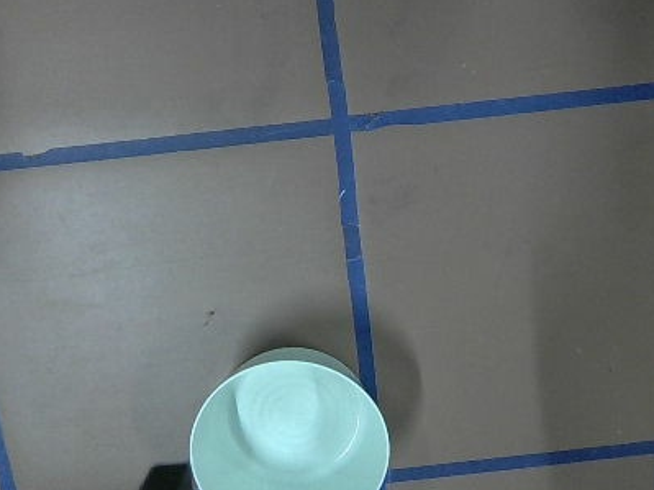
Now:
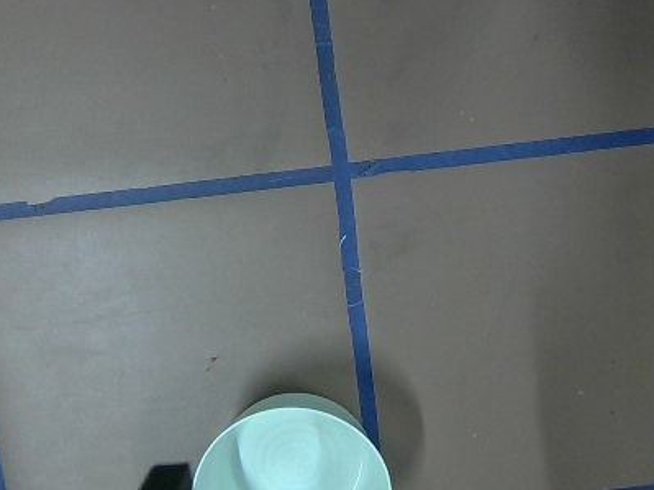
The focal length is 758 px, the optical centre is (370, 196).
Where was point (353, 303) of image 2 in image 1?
[351, 259]
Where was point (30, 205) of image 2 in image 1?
[25, 156]
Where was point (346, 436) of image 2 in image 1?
[344, 391]
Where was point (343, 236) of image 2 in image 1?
[342, 191]
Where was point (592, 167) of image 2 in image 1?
[595, 123]
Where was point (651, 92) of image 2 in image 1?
out of view
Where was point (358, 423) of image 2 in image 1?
[356, 378]
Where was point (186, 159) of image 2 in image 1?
[183, 111]
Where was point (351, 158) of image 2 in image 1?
[351, 110]
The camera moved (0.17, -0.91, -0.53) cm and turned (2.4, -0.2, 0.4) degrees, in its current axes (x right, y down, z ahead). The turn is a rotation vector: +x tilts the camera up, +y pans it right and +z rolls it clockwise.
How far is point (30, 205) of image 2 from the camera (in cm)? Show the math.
Same point in image 1: (25, 156)
Lens distortion: small
With the camera's turn undone = (25, 156) rotated by (-2.4, 0.2, -0.4) degrees = (28, 190)
Shift in y = 190 − 205 = -15 px
Pixels from centre = 190 − 196 = -6 px
Depth = (focal length × move down − pixels from centre × move ahead) ÷ shift = (758 × (-0.91) − (-6) × (-0.53)) ÷ (-15) = (-689.78 − 3.18) ÷ (-15) = -692.96 ÷ (-15) = 46.2 cm
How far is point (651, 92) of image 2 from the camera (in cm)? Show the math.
Same point in image 1: out of view, so can't triangulate
Estimated depth ≈ 45.4 cm
